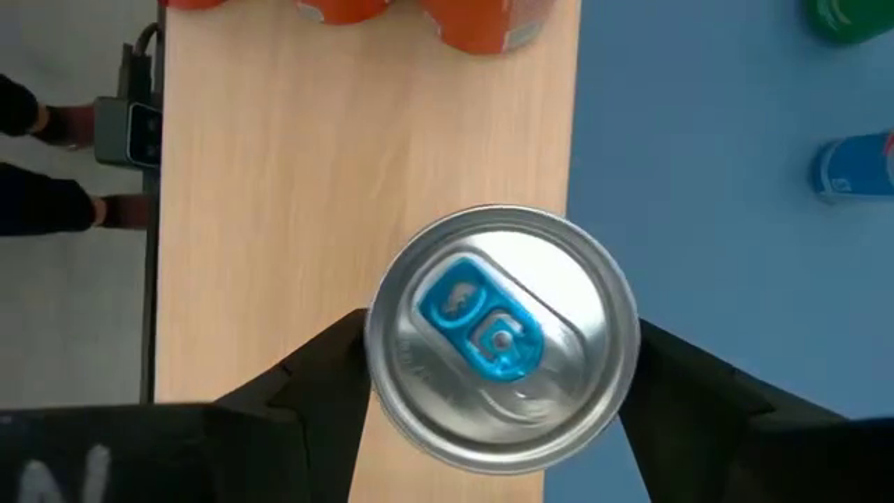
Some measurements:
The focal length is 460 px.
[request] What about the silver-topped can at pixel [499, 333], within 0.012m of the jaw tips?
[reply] Nope.
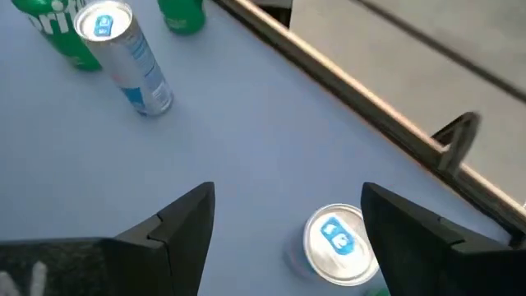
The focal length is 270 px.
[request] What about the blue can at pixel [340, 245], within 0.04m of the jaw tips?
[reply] Nope.
